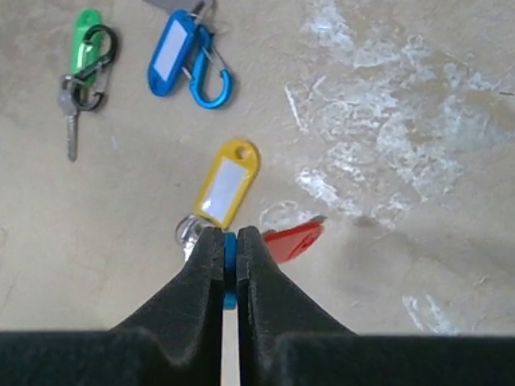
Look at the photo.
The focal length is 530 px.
Q1. Where would you grab the green-tagged key @ (85, 54), its left or right side, to pull it out toward the nearest side edge of the image?
A1. left

Q2. Starting a slow downward pan at the top of the picture, which would a viewer see before the other: the yellow-tagged key @ (234, 169) or the blue-tagged key @ (177, 40)?
A2. the blue-tagged key

Q3. If the green-tagged key @ (85, 54) and the blue-tagged key @ (177, 40) traded places, would the blue-tagged key @ (177, 40) then be on the left or right of the green-tagged key @ (85, 54) in the photo?
A3. left

Q4. Viewed in portrait after an anticlockwise quarter-turn, does the blue-tagged key @ (177, 40) lie toward the bottom or top?
A4. bottom

